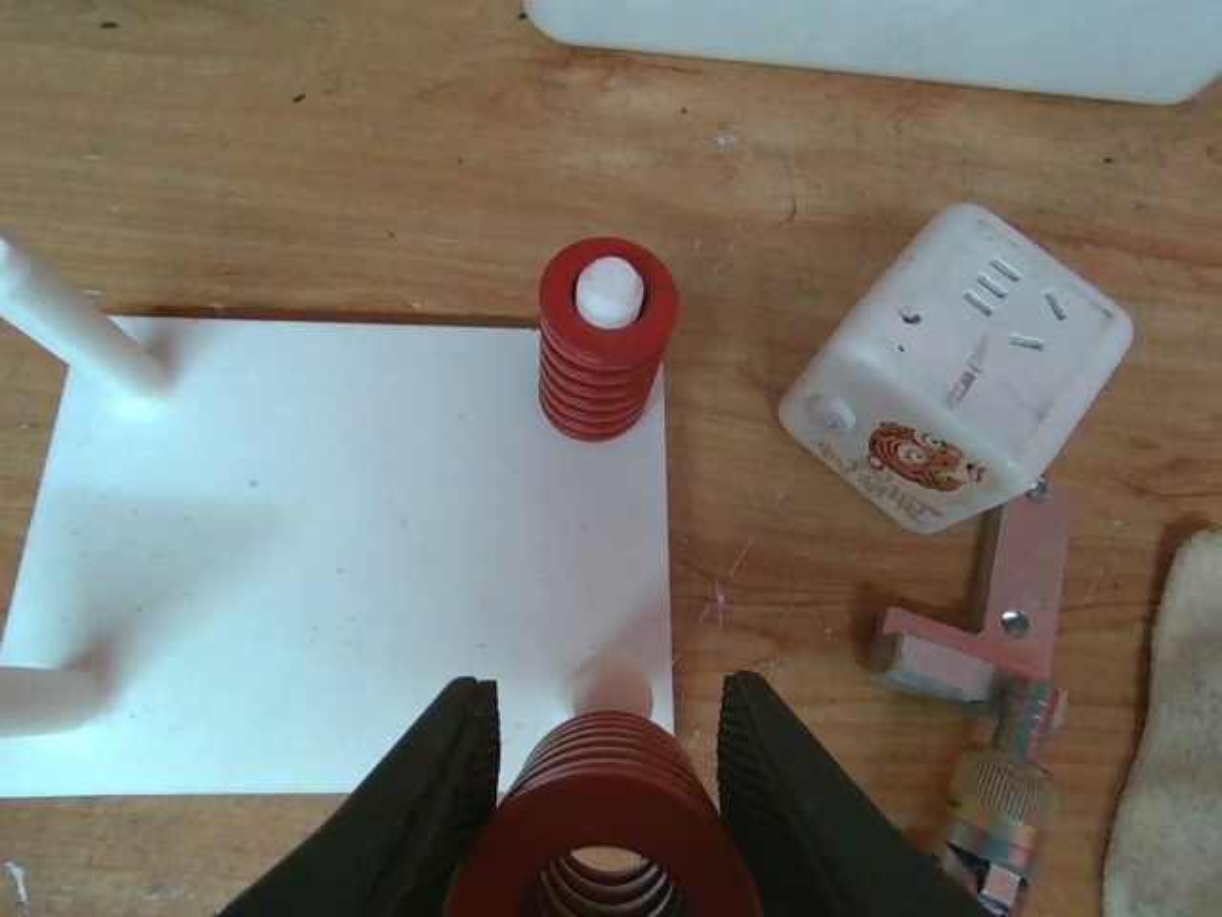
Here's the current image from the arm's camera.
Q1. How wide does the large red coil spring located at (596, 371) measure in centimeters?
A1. about 2.7 centimeters

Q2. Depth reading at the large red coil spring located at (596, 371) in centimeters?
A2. about 16.0 centimeters

